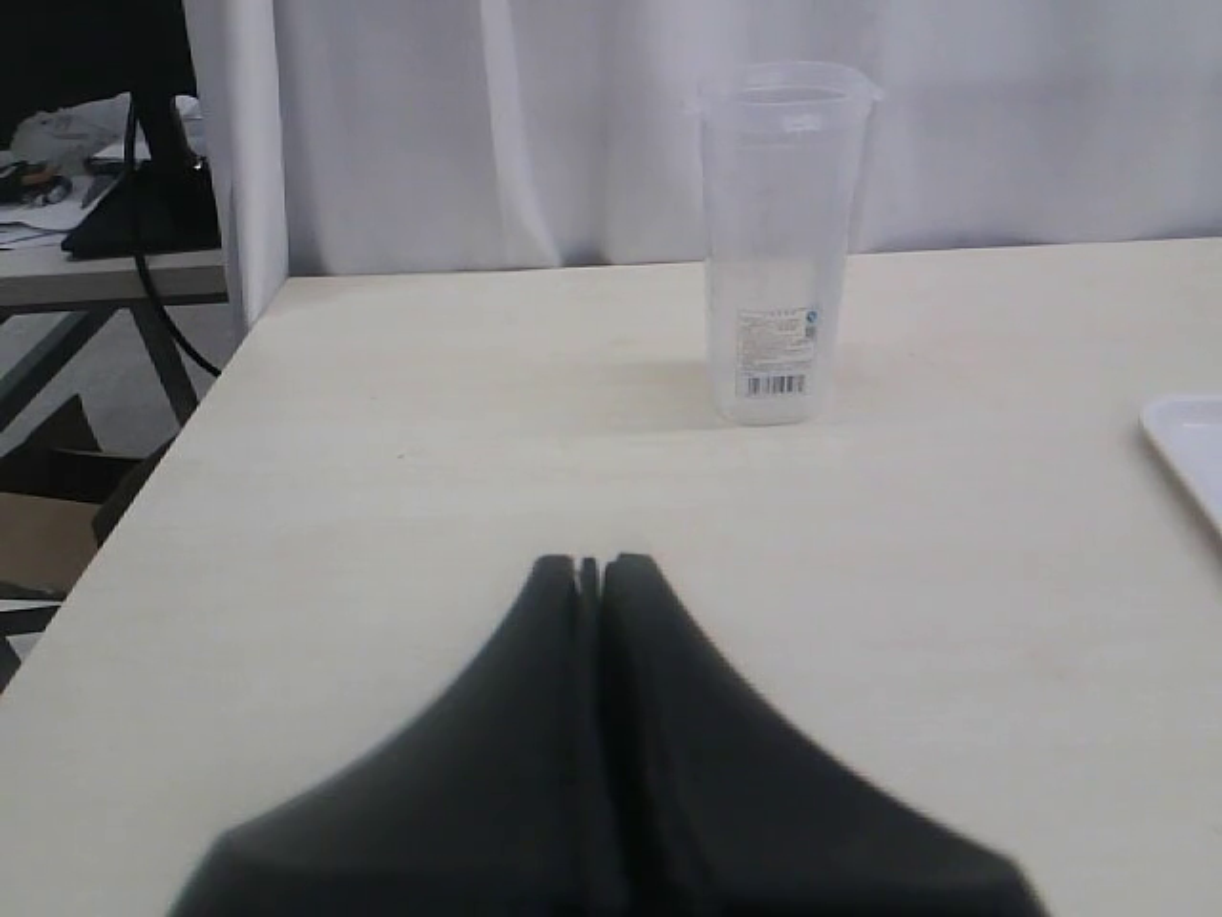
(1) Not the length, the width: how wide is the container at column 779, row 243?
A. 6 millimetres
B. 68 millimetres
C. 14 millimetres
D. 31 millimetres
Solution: B.
